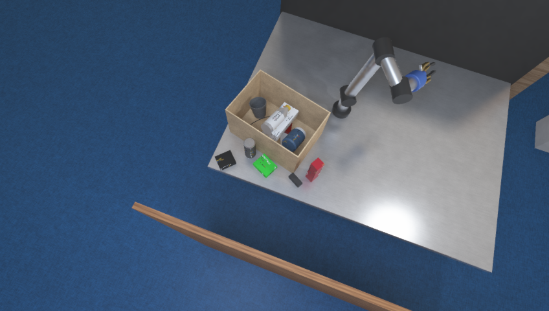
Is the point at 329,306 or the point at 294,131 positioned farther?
the point at 329,306

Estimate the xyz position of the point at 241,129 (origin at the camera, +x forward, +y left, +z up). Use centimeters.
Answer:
(139.6, 14.9, 11.9)

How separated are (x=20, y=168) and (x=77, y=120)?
1.665 feet

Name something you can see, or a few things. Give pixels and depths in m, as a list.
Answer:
- bottle (275,120): 1.325 m
- box (265,165): 1.446 m
- can (250,148): 1.361 m

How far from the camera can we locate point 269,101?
159.3cm

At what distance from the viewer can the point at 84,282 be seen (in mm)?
1991

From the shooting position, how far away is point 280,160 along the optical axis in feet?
4.644

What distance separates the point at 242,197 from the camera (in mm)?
2232

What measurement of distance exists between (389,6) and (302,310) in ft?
6.064

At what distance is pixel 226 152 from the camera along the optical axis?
1.459 m

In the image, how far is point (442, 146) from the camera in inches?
60.91

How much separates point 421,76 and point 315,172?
0.558m

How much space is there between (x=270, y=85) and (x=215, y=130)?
106.2cm

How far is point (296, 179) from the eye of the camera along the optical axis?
143.0cm

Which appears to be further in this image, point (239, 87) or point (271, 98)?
point (239, 87)

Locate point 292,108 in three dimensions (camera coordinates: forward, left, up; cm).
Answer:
(143.8, -8.7, 22.0)

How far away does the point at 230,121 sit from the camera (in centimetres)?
140.2

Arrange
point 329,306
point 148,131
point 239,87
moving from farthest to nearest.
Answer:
point 239,87 → point 148,131 → point 329,306
